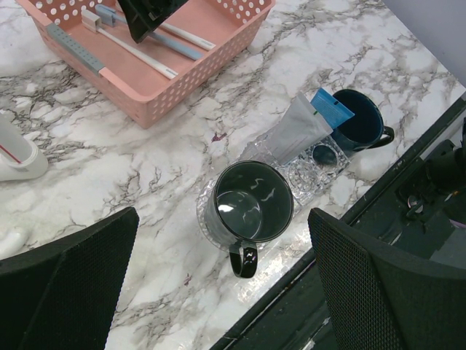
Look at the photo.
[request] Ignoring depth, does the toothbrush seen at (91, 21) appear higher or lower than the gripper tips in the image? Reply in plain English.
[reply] The toothbrush seen at (91, 21) is higher in the image.
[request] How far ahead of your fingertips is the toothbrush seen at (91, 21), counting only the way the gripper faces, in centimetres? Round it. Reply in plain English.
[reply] Looking down the gripper's axis, the fingertips are behind the toothbrush seen at (91, 21) by 36 cm.
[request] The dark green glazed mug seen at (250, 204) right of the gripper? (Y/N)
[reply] Y
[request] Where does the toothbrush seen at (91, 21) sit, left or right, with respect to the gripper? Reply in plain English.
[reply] In the photo, the toothbrush seen at (91, 21) is found to the left of the gripper.
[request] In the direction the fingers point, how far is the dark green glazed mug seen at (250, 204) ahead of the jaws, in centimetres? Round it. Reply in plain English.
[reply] The forward distance from the fingertips along the tool axis to the dark green glazed mug seen at (250, 204) is 14 cm.
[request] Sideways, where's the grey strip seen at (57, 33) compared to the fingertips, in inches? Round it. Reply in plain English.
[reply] Compared with the fingertips, the grey strip seen at (57, 33) sits off to the side by 8 in to the left.
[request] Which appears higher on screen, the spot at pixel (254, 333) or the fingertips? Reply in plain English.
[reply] In the photo, the fingertips appear higher than the spot at pixel (254, 333).
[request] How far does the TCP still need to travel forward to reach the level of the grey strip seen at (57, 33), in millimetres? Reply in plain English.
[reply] Ignoring sideways offset, the grey strip seen at (57, 33) is ahead of the fingertips along the approach axis by 250 mm.
